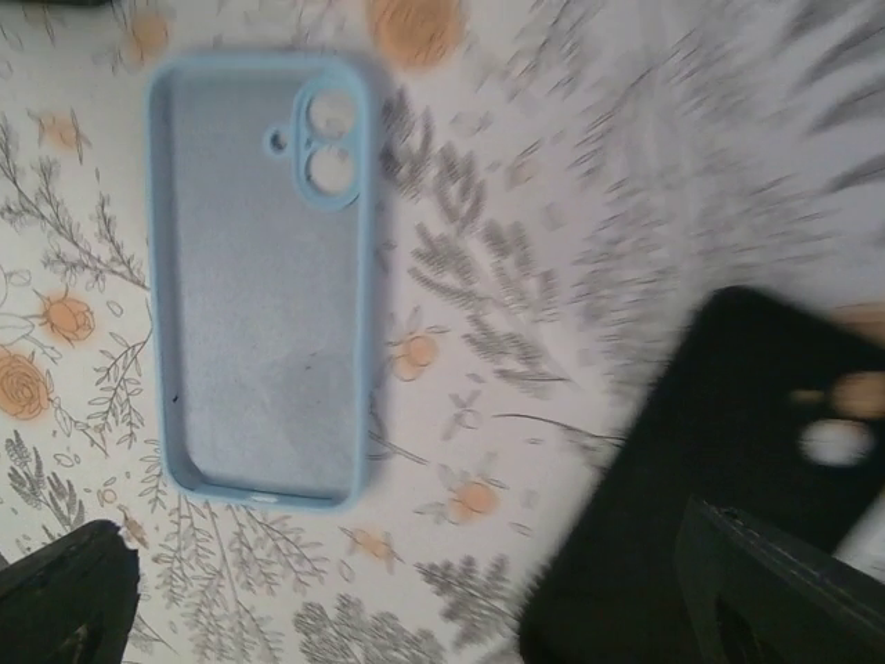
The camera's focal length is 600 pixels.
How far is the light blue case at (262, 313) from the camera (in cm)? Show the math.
Physical span ≈ 15.9 cm
Edge pixels: (262, 53), (262, 505)
Span in pixels = 505 - 53 = 452 px
Depth = focal length × physical span / span in pixels = 600 × 15.9 / 452 = 21.1 cm
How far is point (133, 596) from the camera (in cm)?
9.7
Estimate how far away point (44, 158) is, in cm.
21.0
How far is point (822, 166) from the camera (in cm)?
17.1
